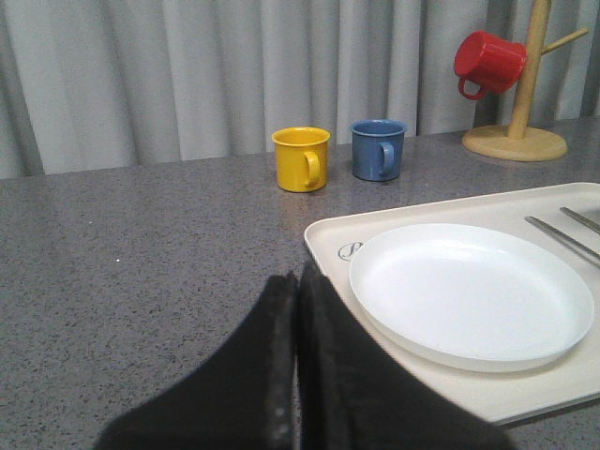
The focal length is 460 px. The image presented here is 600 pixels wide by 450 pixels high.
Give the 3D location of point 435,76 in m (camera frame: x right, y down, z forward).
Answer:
(0.232, -0.220, 0.795)

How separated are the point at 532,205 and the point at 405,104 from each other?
1.031 feet

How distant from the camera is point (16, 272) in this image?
1.495 ft

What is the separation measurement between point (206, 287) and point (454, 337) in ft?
0.703

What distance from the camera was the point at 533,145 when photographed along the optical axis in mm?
709

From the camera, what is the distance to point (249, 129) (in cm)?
76.6

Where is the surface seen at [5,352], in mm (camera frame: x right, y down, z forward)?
(-225, 113, 352)

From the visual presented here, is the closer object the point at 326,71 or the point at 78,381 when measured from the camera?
the point at 78,381

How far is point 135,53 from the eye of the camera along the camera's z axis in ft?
2.217

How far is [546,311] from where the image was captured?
365 millimetres

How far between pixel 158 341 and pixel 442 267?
257 millimetres

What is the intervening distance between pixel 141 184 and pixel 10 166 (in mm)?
207

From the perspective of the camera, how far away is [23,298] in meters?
0.416

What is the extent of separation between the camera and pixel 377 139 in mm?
604

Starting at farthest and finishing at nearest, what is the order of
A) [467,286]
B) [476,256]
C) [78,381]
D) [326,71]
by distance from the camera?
[326,71] > [476,256] > [467,286] > [78,381]

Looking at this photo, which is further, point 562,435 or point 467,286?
point 467,286

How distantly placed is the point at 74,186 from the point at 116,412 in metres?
0.442

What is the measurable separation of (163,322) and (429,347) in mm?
209

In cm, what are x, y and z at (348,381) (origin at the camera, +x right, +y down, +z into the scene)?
(0.7, 2.8, 7.2)

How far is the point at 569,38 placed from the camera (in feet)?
2.284

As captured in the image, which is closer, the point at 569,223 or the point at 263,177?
the point at 569,223

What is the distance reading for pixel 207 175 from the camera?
67.7 cm

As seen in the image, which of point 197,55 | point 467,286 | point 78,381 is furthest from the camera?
point 197,55
